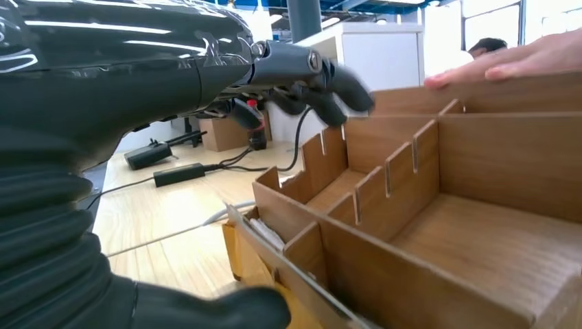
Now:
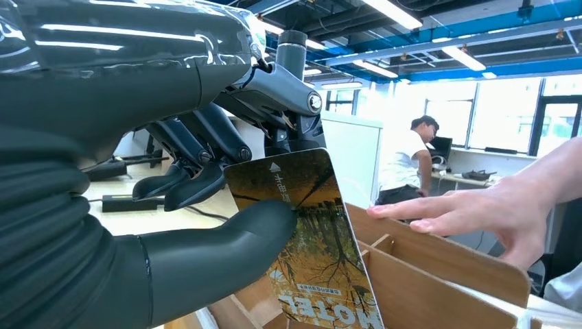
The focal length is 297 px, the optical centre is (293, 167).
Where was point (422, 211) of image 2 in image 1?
[496, 63]
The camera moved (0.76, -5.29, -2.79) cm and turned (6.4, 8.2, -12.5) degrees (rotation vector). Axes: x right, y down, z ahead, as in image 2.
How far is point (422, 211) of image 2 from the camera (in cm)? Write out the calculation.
In image 1: (496, 63)
Lens distortion: small
With the camera's turn undone = (496, 63) rotated by (-6.4, -8.2, 12.5) degrees = (447, 142)
Shift in y = 142 - 211 = -69 px
Pixels from centre = 142 - 167 = -25 px
Depth = (focal length * move down - pixels from centre * move ahead) / shift = (297 * (-5.29) - (-25) * (-2.79)) / (-69) = (-1571.13 - 69.75) / (-69) = -1640.88 / (-69) = 23.8 cm
